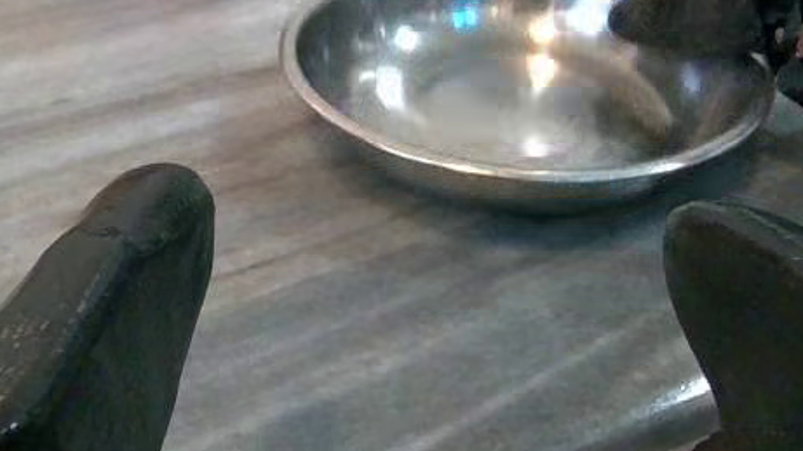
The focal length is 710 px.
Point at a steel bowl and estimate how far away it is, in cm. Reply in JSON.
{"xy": [481, 79], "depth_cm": 26.6}
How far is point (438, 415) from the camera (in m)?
0.151
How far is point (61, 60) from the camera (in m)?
0.298
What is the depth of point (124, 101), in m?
0.266
